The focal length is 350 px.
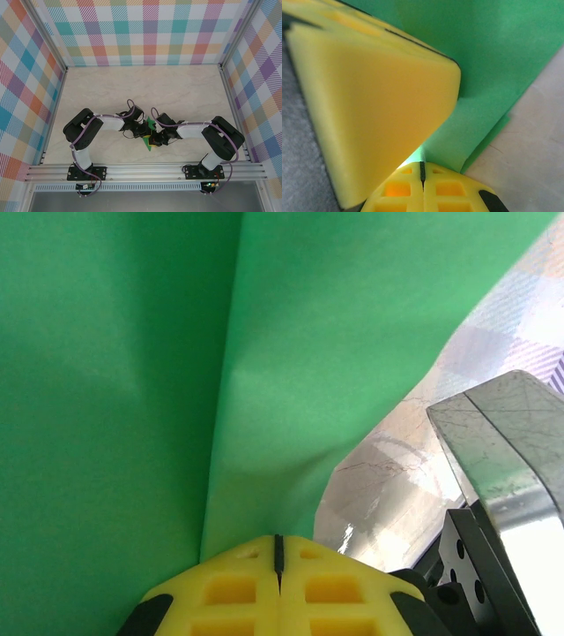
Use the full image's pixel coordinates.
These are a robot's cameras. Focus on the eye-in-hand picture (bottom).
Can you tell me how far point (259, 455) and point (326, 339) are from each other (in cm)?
2.8

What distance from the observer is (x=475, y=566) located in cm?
10.6

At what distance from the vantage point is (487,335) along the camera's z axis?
0.162 metres

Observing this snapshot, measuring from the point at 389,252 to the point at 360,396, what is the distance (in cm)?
3.5

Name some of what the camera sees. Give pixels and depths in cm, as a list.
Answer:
- folded green paper [132, 389]: 4.8 cm

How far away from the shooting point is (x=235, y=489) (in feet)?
0.243

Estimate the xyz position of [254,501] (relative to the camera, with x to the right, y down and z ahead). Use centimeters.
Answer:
(-0.5, 1.8, 8.1)

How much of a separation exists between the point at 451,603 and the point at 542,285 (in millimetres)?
196

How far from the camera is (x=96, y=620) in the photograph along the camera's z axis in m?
0.060

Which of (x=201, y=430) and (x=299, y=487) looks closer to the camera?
(x=201, y=430)

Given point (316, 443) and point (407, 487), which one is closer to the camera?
point (316, 443)

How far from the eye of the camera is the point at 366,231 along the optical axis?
6.5cm

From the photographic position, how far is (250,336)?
0.059 metres

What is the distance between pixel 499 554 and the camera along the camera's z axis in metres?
0.108

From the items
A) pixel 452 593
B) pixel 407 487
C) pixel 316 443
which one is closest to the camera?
pixel 316 443

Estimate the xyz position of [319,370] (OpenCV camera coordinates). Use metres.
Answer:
(0.009, -0.012, 0.074)

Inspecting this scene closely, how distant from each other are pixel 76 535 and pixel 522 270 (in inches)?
7.93

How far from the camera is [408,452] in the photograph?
0.486 ft
